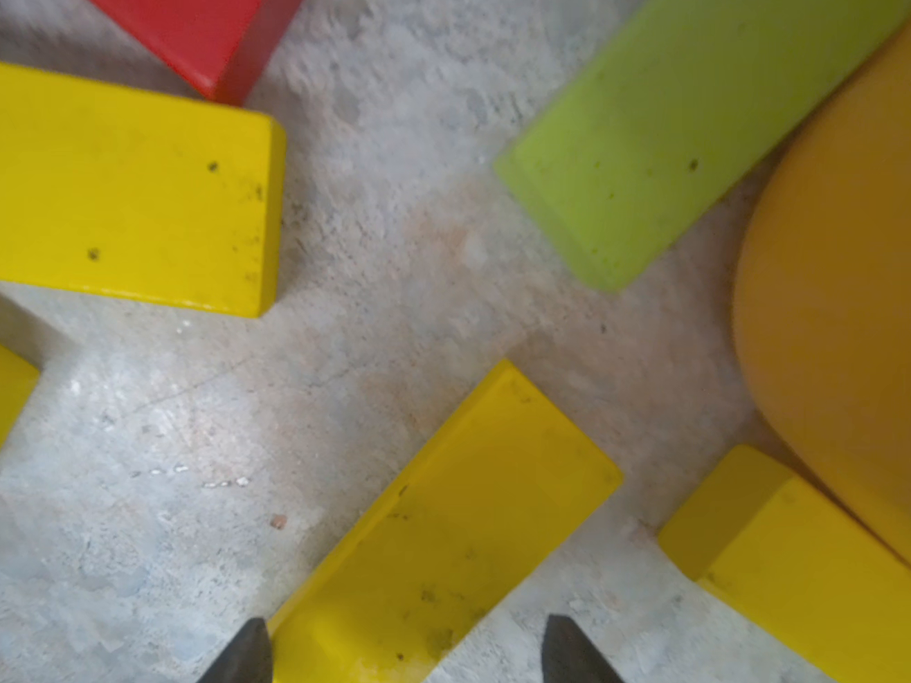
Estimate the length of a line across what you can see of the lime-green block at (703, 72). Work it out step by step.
Real size ≈ 3.0 cm
Edge pixels: (642, 8), (774, 145)
Apparent size = √((774 - 642)² + (145 - 8)²) = 190 px
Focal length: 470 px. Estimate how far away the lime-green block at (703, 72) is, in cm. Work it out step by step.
Distance from the camera = focal length × real size / apparent size = 470 × 3.0 / 190 = 7.4 cm
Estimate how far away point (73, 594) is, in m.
0.11
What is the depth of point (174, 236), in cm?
7.4
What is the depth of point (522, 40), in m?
0.08
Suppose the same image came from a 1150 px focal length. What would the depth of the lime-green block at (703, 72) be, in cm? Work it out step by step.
Distance from the camera = focal length × real size / apparent size = 1150 × 3.0 / 190 = 18.2 cm
